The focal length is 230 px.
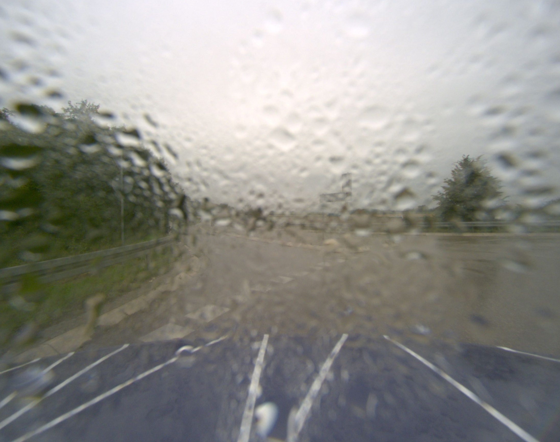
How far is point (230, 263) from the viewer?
848cm

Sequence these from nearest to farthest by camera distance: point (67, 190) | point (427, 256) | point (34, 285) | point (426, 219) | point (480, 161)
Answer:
1. point (34, 285)
2. point (427, 256)
3. point (67, 190)
4. point (480, 161)
5. point (426, 219)

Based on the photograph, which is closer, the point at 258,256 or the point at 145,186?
the point at 258,256

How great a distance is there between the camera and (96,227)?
43.8 feet

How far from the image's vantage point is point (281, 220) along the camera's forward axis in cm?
4222

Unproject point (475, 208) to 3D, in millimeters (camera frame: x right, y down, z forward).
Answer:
(15404, -1004, 19492)

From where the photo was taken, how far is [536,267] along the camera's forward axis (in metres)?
7.41

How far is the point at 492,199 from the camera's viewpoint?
18.8m

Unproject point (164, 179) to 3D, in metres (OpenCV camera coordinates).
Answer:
(-19.37, -6.79, 37.53)

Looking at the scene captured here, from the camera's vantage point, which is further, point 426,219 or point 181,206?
point 181,206

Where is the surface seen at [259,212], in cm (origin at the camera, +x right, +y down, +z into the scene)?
(-358, -148, 3865)

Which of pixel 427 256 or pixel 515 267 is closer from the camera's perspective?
pixel 515 267

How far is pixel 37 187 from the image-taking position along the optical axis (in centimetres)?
1189

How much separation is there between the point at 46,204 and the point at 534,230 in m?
30.5

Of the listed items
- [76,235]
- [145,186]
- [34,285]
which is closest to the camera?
[34,285]

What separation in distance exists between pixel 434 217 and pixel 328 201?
16821 millimetres

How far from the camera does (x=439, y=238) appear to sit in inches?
705

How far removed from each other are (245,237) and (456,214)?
17276mm

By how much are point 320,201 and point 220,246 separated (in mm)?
6458

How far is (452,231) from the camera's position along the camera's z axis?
58.5ft

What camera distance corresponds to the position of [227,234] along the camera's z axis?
21100mm

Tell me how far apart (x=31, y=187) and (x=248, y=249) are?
11686 mm

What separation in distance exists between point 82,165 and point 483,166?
31.6 meters
